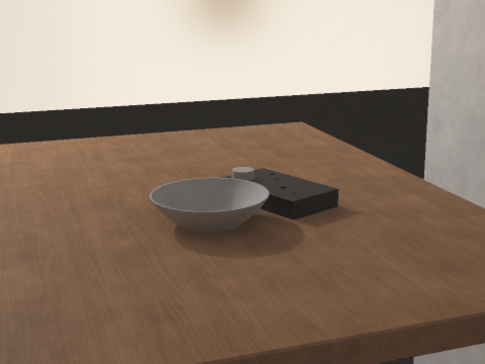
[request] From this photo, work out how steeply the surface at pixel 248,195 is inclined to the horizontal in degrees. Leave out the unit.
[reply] 48
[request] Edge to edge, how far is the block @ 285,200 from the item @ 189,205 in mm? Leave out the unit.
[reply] 13
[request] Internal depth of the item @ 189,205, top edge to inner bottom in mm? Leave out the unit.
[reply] 30
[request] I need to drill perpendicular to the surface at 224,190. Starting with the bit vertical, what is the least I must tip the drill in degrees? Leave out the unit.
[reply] 49
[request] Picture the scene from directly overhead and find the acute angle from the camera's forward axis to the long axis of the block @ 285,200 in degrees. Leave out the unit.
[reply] 41
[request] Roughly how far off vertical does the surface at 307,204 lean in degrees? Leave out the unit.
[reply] 0
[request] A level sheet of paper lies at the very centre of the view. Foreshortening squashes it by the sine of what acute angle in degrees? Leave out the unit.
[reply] 16
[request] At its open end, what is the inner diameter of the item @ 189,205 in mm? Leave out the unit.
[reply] 132
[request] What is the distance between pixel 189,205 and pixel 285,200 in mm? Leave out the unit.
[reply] 116
